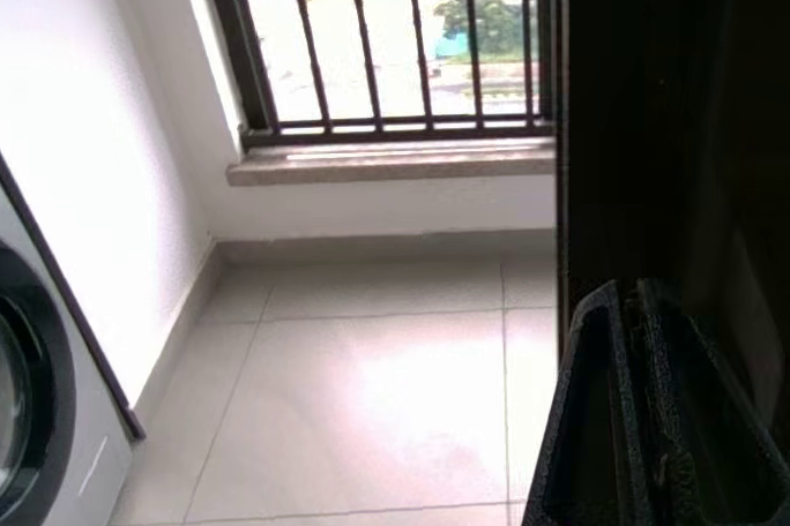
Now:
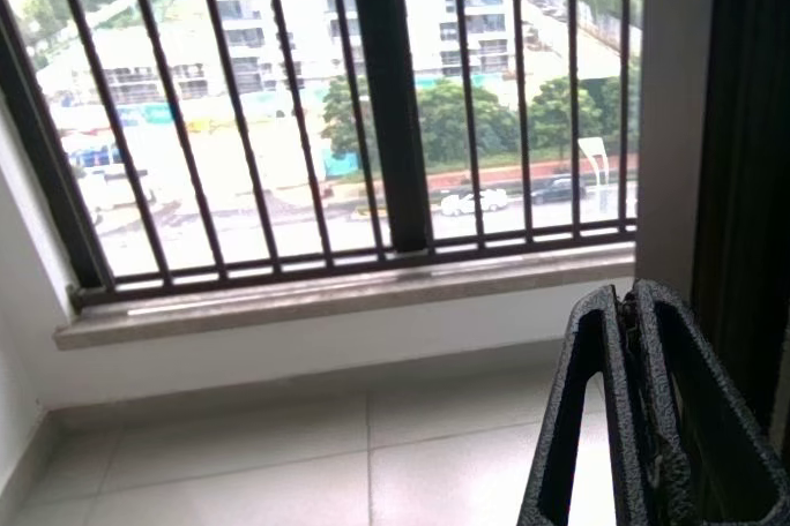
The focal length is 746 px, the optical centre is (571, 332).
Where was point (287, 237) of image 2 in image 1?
[441, 96]
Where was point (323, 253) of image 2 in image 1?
[475, 115]
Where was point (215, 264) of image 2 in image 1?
[373, 117]
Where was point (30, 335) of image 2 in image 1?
[206, 169]
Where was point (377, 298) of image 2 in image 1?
[521, 163]
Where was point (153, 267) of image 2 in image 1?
[316, 114]
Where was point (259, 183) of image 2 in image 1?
[416, 41]
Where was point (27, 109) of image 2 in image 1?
out of view
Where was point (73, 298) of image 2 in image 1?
[243, 138]
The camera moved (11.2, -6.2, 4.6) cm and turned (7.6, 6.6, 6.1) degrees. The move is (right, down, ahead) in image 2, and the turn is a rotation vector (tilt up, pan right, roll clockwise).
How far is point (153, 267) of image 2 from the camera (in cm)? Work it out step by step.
Same point in image 1: (316, 114)
Lens distortion: small
With the camera's turn undone = (316, 114) rotated by (-7.6, -6.6, -6.1) degrees = (207, 243)
Parallax in x = 207 - 153 = 54 px
Pixels from centre = 207 - 571 = -364 px
Depth = (focal length × move right - pixels from centre × move ahead) / parallax = (746 × 11.2 - (-364) × 4.6) / 54 = (8355.2 - (-1674.4)) / 54 = 10029.6 / 54 = 185.7 cm
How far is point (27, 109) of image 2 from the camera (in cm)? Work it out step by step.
Same point in image 1: out of view, so can't triangulate
Depth by eye ≈ 162.9 cm
